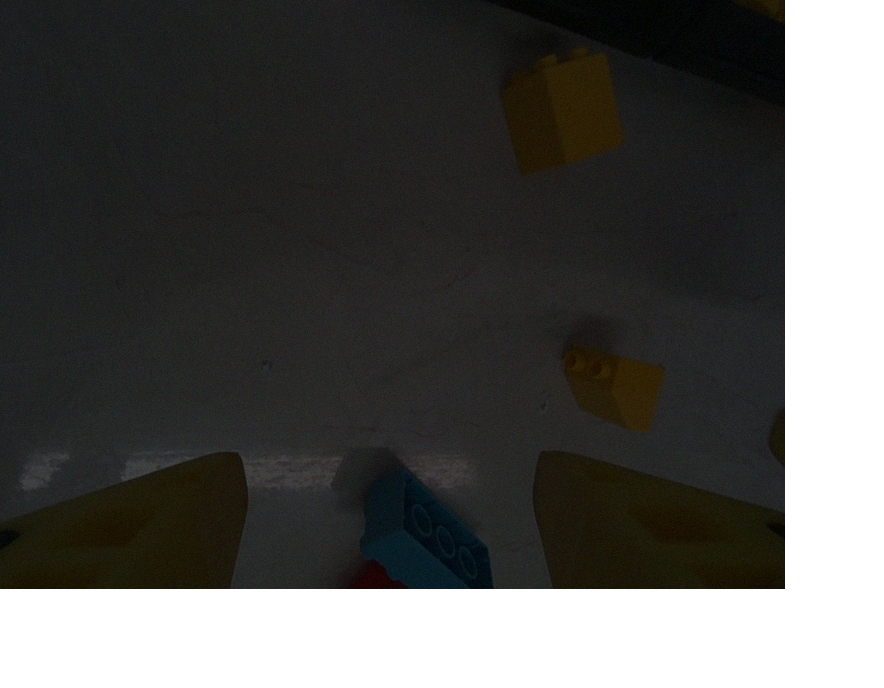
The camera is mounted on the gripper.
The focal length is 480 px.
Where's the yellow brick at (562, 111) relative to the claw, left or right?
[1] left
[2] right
[2] right

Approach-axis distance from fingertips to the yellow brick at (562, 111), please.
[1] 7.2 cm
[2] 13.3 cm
[2] 13.3 cm

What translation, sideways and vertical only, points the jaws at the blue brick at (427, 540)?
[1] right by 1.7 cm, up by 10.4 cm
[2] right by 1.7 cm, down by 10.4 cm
[2] right by 1.7 cm, down by 10.4 cm

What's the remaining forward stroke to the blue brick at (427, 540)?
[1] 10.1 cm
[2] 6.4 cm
[2] 6.4 cm

